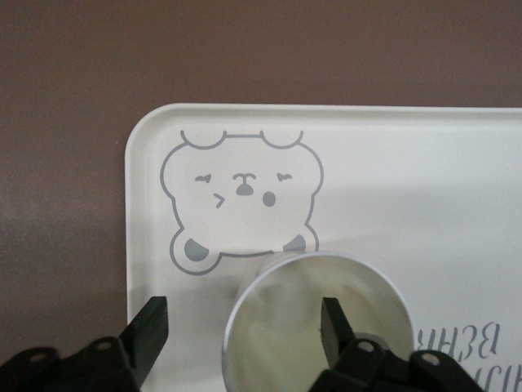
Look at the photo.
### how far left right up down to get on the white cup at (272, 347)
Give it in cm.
1.6 cm right, 3.1 cm down.

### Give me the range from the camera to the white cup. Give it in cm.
About 19.3 cm.

